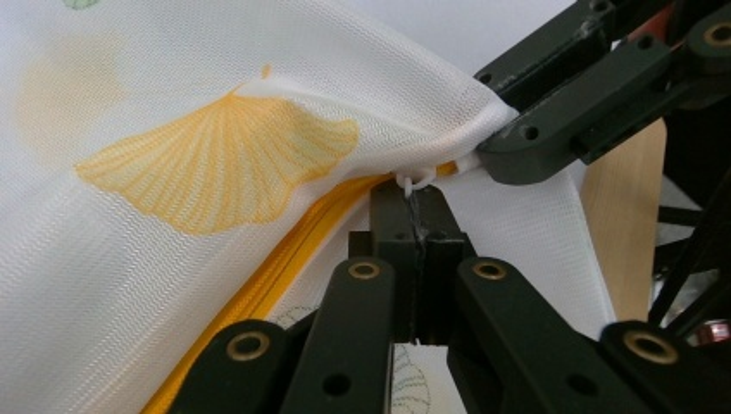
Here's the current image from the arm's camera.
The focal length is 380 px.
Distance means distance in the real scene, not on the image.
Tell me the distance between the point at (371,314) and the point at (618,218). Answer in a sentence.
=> In the real scene, the point at (371,314) and the point at (618,218) are separated by 22.1 centimeters, point to point.
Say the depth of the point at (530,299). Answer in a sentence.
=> Measured from the camera, the point at (530,299) is 6.3 centimeters away.
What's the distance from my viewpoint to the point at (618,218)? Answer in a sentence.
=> The distance between the lens and the point at (618,218) is 22.5 centimeters.
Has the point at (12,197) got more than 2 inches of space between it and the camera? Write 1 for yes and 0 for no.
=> 1
